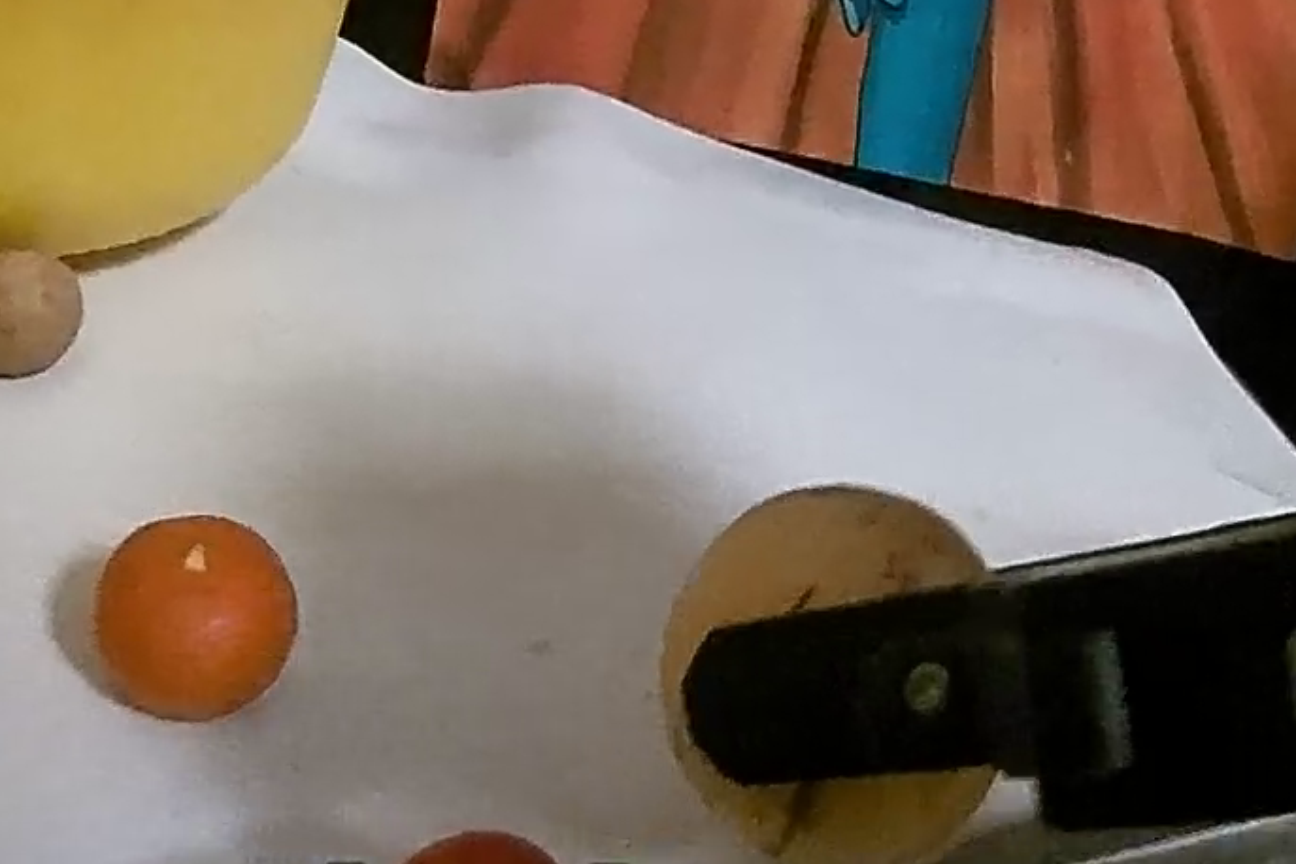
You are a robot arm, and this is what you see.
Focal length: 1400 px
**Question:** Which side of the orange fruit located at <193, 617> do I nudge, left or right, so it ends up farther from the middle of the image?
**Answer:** right

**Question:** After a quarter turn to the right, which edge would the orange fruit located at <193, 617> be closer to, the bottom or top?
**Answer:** top

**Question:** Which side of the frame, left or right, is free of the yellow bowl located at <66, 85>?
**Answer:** right

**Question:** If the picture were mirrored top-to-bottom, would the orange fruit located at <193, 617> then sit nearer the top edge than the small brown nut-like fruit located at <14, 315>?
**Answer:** yes

